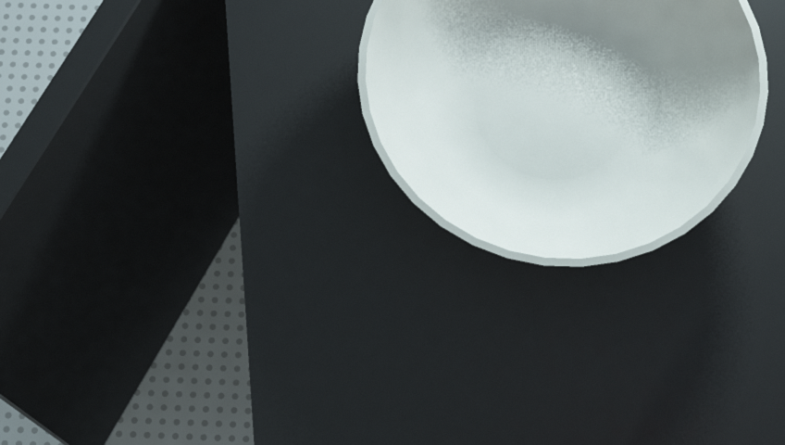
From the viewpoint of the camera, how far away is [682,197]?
54.9 centimetres

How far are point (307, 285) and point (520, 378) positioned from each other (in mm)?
90

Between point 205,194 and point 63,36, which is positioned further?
point 63,36

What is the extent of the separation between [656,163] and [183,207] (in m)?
0.312

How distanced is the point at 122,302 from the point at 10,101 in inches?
9.08

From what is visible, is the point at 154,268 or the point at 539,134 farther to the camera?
the point at 154,268

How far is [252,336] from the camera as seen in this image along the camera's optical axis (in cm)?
55.7

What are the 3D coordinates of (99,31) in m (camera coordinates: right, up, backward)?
(-0.121, 0.078, -0.597)

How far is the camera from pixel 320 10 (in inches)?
23.58

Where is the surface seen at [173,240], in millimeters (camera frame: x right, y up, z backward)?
(-121, -10, -803)

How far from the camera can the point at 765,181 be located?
574 mm

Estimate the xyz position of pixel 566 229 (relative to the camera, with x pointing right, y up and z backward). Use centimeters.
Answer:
(6.7, -0.3, -55.5)

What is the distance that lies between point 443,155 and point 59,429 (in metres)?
0.313

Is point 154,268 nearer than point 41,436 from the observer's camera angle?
Yes

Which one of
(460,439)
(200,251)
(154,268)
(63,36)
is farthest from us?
(63,36)

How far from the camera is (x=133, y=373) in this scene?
0.852 meters

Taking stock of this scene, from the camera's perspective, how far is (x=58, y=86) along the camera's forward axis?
58.9 cm

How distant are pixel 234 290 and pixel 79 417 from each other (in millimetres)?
143

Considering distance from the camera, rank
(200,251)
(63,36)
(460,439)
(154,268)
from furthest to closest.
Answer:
1. (63,36)
2. (200,251)
3. (154,268)
4. (460,439)

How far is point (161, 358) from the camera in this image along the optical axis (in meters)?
0.883

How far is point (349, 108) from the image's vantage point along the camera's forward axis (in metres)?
0.585

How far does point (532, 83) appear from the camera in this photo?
0.584m

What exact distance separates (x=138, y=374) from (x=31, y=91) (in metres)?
0.208
